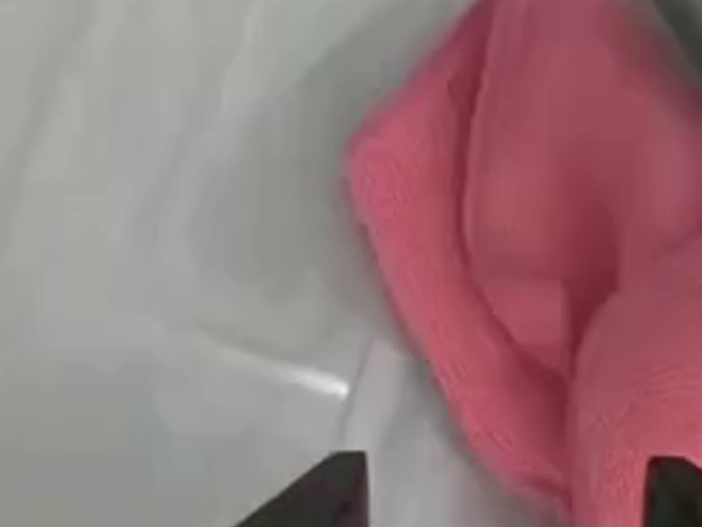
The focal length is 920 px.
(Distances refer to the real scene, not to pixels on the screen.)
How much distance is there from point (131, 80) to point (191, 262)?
0.149ft

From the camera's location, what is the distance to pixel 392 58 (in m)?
0.248

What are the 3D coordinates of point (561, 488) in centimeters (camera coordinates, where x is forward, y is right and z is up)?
(22.4, 5.3, -5.7)

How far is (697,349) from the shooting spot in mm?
201

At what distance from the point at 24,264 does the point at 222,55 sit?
70 mm

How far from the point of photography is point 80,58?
8.90 inches

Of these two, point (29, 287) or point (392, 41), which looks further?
point (392, 41)

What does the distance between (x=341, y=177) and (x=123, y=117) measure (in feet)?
0.179

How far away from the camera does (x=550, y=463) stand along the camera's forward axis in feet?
0.734

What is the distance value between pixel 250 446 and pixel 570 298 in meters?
0.087

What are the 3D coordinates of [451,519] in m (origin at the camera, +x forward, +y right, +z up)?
(0.234, 0.026, -0.067)

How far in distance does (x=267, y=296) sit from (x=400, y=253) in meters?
0.035

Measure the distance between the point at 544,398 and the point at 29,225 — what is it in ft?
0.425

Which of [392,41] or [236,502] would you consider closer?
[236,502]

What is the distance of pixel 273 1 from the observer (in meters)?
0.241

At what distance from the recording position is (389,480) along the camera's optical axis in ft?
0.758

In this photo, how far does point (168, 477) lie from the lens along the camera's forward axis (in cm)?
21.8

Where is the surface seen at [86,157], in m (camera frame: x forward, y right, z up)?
(0.223, -0.061, 0.024)

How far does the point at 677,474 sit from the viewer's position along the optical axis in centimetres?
9.6

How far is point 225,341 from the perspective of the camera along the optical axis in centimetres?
22.6
